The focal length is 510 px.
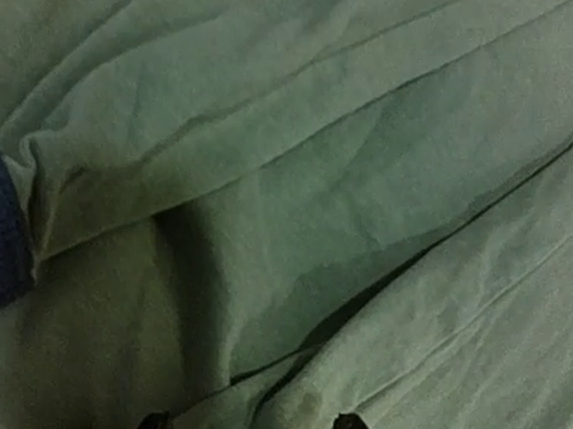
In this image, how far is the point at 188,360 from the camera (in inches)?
4.50

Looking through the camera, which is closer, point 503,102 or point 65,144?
point 65,144

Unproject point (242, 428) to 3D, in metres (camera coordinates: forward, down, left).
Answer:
(0.109, 0.049, 0.009)

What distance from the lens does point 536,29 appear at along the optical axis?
164 millimetres

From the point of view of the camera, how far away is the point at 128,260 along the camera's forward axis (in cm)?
11.1

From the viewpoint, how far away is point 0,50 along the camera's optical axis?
3.85 inches

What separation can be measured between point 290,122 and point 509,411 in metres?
0.118

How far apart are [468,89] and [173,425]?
12.7cm

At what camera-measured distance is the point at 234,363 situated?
0.386ft

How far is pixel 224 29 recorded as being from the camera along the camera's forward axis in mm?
111

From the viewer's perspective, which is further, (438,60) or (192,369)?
(438,60)

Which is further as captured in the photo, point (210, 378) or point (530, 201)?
point (530, 201)

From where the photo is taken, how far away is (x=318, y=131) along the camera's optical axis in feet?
0.420

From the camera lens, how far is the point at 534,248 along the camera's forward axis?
146mm

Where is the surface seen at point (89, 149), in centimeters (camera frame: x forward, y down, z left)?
(9.7, -1.3, 4.0)

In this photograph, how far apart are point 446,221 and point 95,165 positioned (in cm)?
9.8

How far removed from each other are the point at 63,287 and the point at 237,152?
0.164 ft

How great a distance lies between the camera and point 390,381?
0.130 m

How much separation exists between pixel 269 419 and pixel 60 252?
5.9 centimetres

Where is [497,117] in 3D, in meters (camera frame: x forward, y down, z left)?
(0.153, -0.030, -0.068)

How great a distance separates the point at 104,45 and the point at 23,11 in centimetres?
2.2
